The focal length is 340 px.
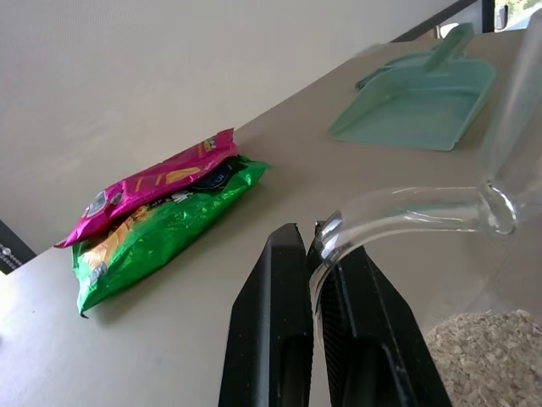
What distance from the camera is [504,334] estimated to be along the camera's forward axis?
14.2cm

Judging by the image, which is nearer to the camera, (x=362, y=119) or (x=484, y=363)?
(x=484, y=363)

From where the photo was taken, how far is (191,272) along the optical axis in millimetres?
260

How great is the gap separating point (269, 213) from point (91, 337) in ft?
0.54

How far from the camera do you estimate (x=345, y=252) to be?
0.245 ft

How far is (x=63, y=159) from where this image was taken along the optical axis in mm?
477

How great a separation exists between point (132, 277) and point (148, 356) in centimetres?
7.7

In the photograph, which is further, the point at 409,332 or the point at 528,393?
the point at 528,393

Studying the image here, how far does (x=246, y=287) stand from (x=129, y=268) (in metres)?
0.23

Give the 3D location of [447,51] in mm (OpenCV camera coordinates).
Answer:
(192, -169, 366)

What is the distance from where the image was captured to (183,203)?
0.977 ft

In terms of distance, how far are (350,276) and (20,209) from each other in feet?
1.82

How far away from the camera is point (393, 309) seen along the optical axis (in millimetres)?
64

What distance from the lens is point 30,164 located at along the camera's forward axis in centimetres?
45.9

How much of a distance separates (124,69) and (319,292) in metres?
0.53

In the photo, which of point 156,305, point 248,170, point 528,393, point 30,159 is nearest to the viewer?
point 528,393

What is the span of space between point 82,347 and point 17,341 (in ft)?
0.25

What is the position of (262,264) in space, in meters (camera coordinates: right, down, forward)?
(-0.002, 0.013, 0.072)

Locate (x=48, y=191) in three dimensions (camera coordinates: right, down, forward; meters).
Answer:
(-0.328, -0.019, 0.479)

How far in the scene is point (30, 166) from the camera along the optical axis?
0.46 m

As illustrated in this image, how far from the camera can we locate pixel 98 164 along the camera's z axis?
50.4cm

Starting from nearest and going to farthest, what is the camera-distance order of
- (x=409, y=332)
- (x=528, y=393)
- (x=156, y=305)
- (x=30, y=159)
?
(x=409, y=332) → (x=528, y=393) → (x=156, y=305) → (x=30, y=159)

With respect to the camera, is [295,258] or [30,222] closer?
[295,258]
